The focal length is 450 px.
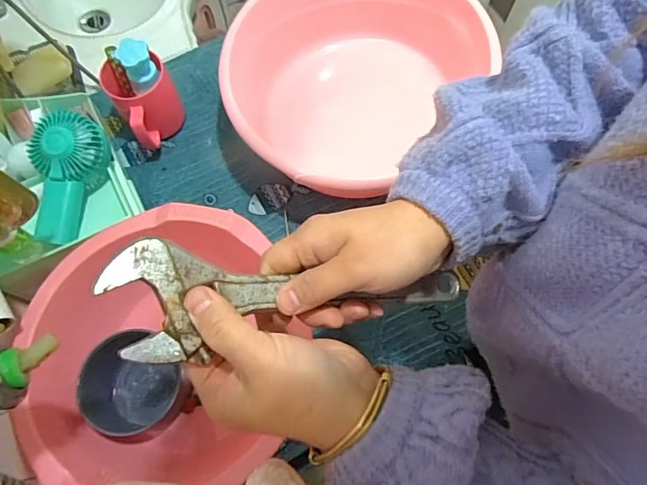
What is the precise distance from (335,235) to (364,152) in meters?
0.424

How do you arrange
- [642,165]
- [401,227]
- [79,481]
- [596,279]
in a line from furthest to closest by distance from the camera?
1. [79,481]
2. [401,227]
3. [596,279]
4. [642,165]

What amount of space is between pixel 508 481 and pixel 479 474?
0.62 inches

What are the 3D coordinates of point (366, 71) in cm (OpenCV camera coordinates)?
(6.4, -25.5, 66.6)

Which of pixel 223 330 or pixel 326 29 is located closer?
pixel 223 330

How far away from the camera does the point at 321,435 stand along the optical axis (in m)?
0.230

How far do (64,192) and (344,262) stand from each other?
0.369 m

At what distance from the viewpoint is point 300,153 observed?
0.637 m

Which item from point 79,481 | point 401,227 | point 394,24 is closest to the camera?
point 401,227

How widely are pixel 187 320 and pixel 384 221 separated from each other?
121mm

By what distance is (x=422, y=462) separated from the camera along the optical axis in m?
0.214

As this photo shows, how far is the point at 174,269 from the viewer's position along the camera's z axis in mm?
241

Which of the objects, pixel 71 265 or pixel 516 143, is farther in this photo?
pixel 71 265

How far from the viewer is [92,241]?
1.543 feet

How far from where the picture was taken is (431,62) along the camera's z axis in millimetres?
665

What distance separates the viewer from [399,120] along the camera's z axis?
0.659m

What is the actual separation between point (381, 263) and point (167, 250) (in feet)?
0.385

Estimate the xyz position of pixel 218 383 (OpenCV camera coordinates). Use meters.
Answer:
(-0.058, 0.078, 0.247)

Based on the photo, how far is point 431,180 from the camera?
0.845 feet

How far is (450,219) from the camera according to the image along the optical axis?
252 mm

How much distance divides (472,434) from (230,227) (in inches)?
13.05

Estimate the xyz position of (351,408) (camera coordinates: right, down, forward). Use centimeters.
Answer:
(1.5, 8.6, 23.1)

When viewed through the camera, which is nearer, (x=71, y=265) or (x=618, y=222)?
(x=618, y=222)
